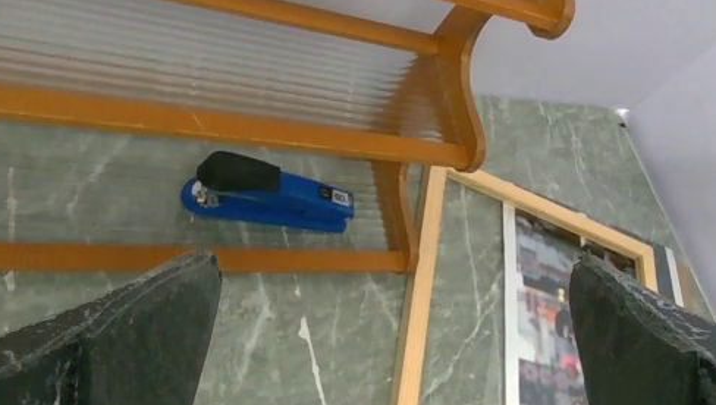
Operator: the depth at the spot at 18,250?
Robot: 49.0 cm
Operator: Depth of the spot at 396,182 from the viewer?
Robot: 66.1 cm
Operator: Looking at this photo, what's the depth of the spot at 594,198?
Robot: 85.1 cm
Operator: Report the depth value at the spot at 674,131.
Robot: 94.5 cm
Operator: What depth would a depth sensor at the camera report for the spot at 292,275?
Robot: 60.1 cm
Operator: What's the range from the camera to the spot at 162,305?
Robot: 11.9 cm
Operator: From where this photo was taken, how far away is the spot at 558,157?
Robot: 85.6 cm
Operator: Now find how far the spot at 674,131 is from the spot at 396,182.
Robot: 54.3 cm
